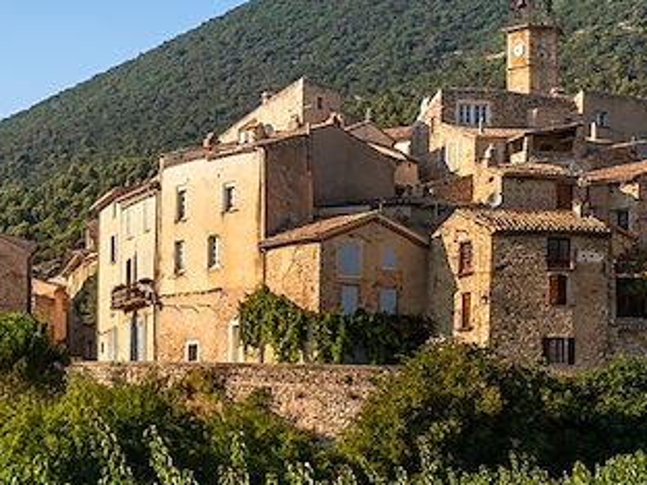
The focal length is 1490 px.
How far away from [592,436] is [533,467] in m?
4.96

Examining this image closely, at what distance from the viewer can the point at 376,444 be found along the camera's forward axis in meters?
38.2

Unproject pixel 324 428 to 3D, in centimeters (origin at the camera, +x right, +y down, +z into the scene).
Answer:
(3, 513, 4104)

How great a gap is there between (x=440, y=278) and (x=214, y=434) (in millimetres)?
10102

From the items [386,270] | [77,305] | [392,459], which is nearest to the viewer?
[392,459]

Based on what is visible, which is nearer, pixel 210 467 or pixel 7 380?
pixel 210 467

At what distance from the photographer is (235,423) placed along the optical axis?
39538 mm

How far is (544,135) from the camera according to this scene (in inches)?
2310

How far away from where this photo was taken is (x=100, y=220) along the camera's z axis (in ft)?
188

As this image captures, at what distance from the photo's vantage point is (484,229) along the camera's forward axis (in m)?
44.3

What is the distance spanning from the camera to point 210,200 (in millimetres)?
49198

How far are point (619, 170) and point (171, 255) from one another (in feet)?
59.6

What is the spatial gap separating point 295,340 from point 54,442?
10263 mm

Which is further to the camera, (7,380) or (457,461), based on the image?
(7,380)

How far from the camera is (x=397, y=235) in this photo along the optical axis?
1805 inches

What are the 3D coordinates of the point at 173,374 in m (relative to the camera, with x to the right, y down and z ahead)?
(-4.37, 3.83, 43.23)

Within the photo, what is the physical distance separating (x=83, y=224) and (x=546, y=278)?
3859 cm

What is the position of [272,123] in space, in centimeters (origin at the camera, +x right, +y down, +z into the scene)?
(-233, -544, 6872)

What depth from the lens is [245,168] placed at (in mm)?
48100

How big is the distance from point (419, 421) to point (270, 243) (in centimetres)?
1005

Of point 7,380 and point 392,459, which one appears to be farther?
point 7,380

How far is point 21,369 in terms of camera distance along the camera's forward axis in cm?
4609

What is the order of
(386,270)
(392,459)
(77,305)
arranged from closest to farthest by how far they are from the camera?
(392,459)
(386,270)
(77,305)
